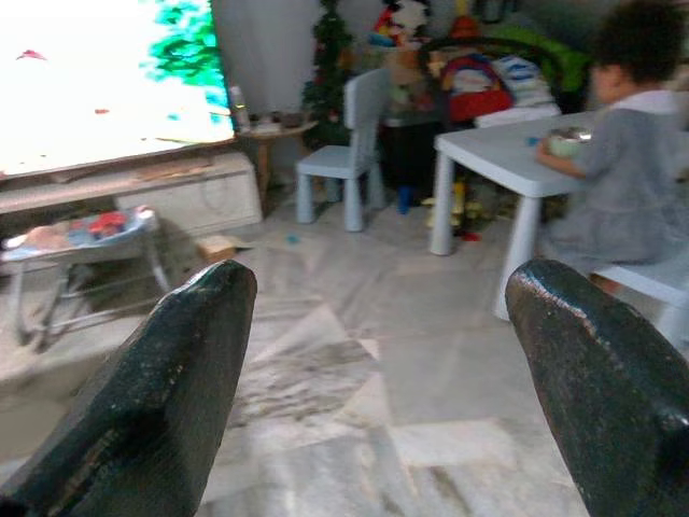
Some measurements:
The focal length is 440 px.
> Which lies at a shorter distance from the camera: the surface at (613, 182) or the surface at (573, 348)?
The surface at (573, 348)
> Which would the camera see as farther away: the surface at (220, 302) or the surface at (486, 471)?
The surface at (486, 471)
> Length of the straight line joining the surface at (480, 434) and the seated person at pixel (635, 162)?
About 717 mm
